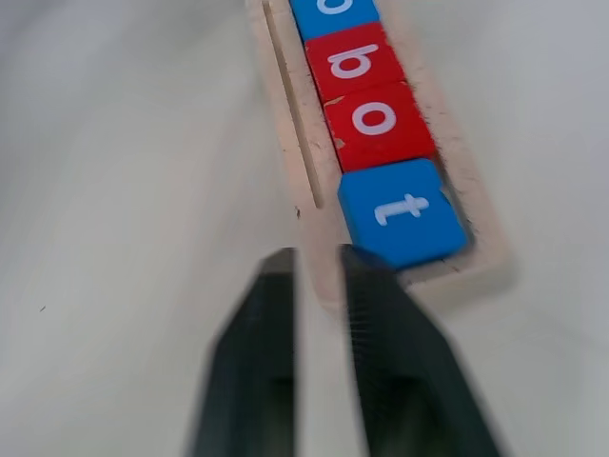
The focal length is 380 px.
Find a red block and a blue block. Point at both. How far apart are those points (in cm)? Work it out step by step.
Red block: at (354, 59), depth ~ 13.7 cm
Blue block: at (401, 218), depth ~ 11.1 cm
Difference across the image ~ 6.0 cm
Depth difference = 13.7 - 11.1 = 2.6 cm
Distance = sqrt(difference across the image**2 + depth difference**2) = sqrt(6.0**2 + 2.6**2) = 6.5 cm
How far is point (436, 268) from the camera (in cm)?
11.4
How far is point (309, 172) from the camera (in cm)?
13.1
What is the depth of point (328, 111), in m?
0.130
